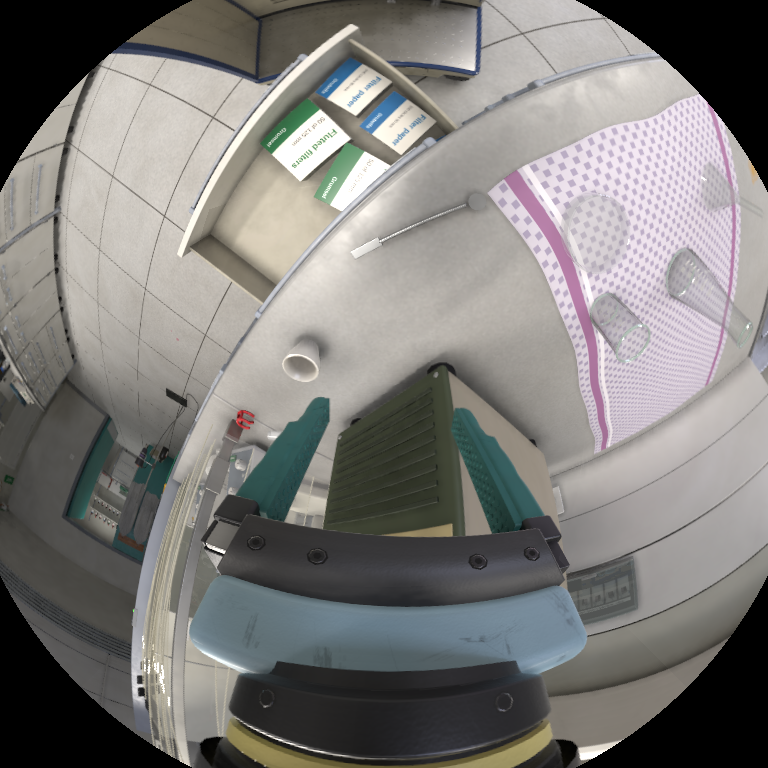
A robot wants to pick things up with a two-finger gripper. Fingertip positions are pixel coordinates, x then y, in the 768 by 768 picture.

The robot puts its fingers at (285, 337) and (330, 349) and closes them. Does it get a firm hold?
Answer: Yes

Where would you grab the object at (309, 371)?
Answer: [[283, 342], [330, 361]]

